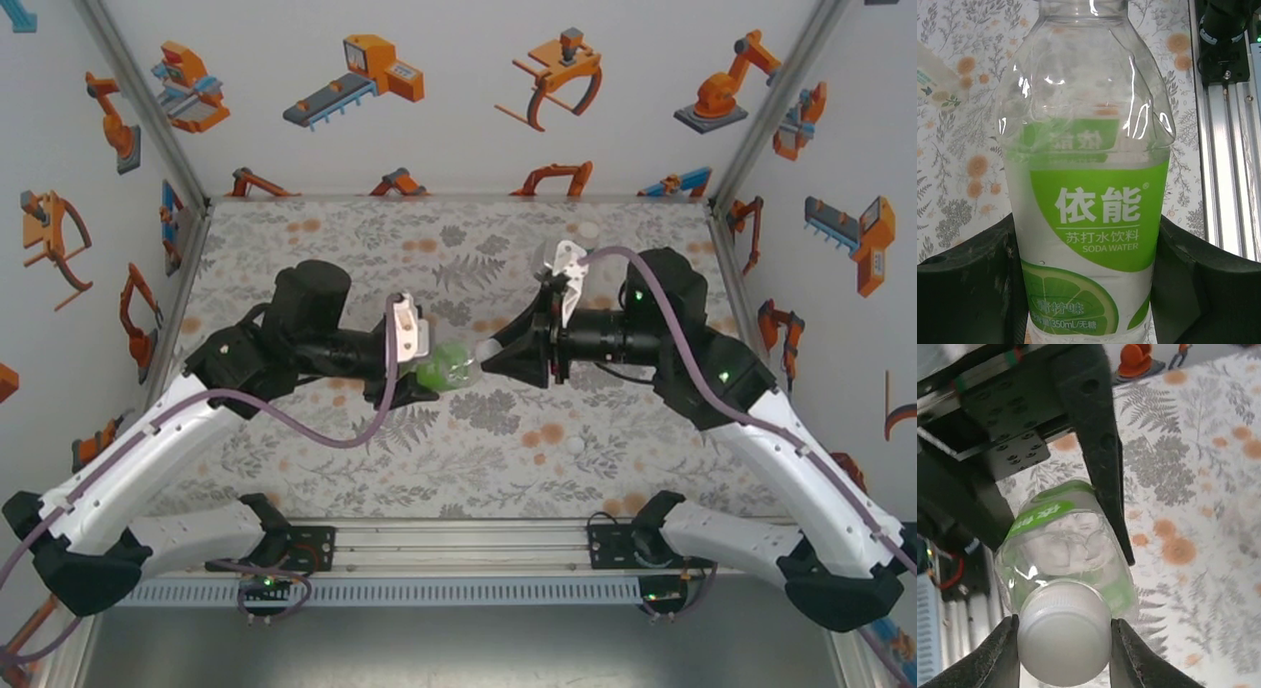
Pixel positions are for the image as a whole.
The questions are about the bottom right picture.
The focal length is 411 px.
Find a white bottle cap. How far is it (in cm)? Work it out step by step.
Position in the image: (1062, 633)
Edge pixels: (1065, 578), (1065, 686)
Apparent size = 686 - 578 = 108 px
Physical size ~ 3.7 cm
Distance = focal length * physical size / apparent size = 411 * 3.7 / 108 = 14.1 cm
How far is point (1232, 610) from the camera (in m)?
0.52
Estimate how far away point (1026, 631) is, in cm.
13.3
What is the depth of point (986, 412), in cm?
17.7
